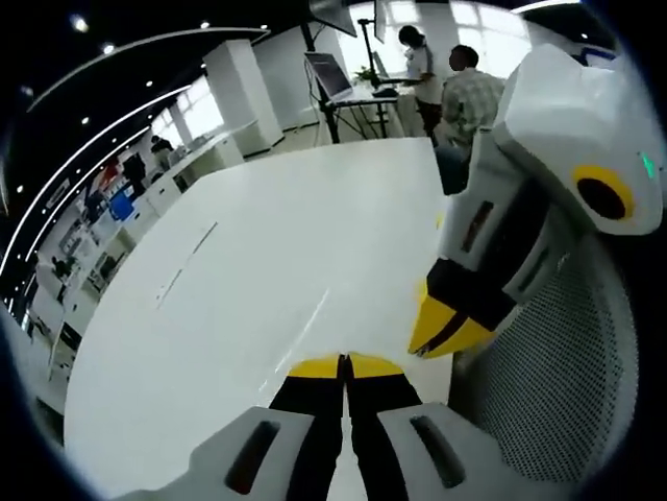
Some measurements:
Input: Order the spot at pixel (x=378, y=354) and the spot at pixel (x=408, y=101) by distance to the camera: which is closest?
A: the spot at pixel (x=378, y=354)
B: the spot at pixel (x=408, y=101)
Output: A
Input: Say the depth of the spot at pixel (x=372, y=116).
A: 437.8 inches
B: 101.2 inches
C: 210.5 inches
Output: B
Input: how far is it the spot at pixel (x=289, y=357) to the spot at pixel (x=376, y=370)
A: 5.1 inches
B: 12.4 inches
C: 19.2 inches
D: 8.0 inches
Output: D
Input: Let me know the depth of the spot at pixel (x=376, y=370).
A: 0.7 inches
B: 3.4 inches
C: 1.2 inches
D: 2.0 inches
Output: B
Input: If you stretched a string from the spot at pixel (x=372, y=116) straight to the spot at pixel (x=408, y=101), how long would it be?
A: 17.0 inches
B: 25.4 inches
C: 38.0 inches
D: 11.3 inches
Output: C
